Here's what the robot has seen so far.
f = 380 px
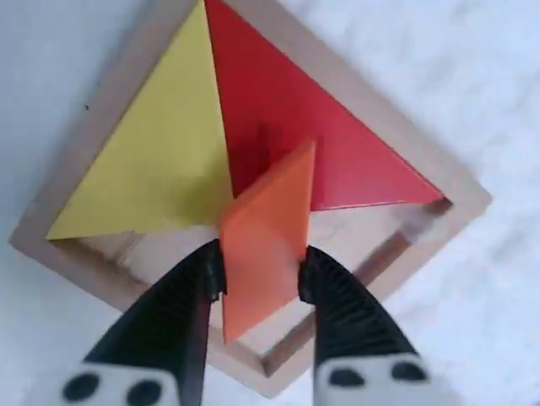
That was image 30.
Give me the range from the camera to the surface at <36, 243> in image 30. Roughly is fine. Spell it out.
One hundred thirty-five millimetres
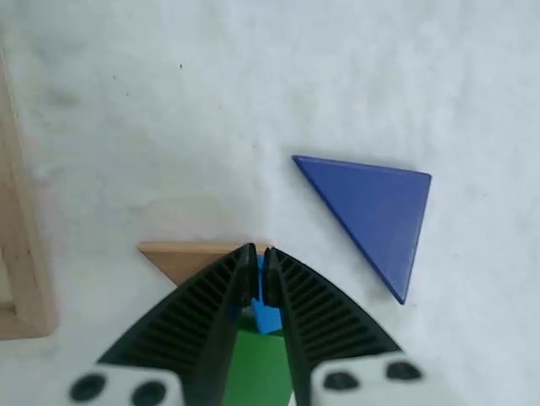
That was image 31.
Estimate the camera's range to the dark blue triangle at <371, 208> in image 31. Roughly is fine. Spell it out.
One hundred twenty-eight millimetres
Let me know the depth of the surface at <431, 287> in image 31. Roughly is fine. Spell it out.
One hundred forty-three millimetres
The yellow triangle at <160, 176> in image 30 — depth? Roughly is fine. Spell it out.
One hundred twenty-four millimetres
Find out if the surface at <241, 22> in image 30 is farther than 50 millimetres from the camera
Yep
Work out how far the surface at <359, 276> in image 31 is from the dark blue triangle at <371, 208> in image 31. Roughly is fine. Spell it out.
Twenty-nine millimetres
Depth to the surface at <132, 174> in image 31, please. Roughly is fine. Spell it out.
One hundred thirty-three millimetres
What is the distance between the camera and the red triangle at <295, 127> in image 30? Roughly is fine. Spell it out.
One hundred seventeen millimetres
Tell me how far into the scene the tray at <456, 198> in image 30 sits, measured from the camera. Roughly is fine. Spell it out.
One hundred twenty-nine millimetres
